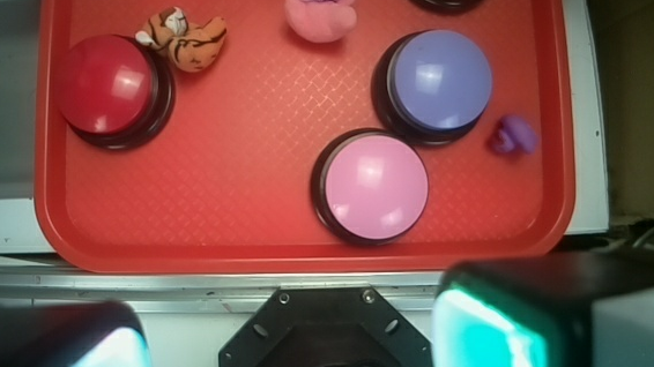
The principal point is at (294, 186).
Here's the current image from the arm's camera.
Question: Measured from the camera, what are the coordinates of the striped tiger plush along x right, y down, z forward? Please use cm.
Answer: [-8.0, -11.0, 27.7]

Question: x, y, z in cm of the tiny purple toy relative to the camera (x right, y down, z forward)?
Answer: [16.3, -3.6, 27.6]

